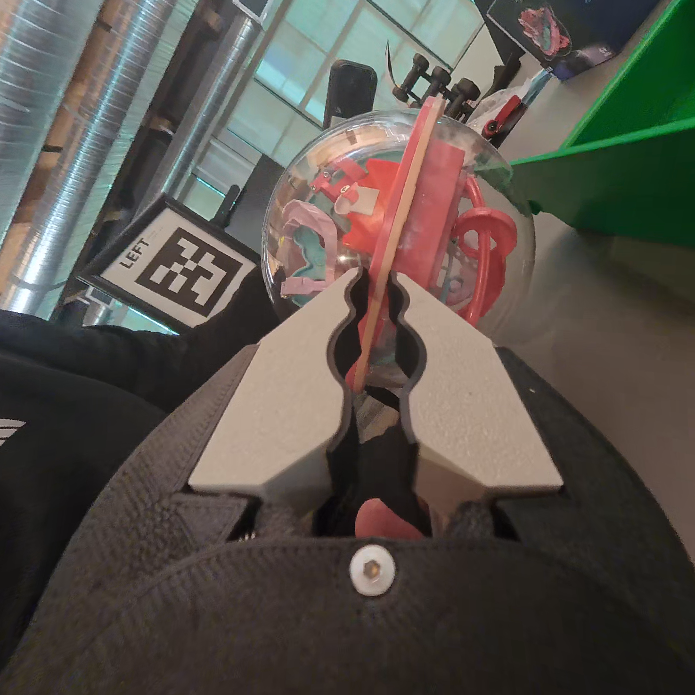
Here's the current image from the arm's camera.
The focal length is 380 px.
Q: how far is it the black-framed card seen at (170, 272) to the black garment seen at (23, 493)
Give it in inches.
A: The distance is about 24 inches.
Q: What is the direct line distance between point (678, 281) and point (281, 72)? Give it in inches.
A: I get 225 inches.
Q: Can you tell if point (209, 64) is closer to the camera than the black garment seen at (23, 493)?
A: No.
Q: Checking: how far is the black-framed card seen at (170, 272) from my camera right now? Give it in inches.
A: It's about 32 inches away.
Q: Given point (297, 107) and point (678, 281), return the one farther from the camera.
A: I think point (297, 107).
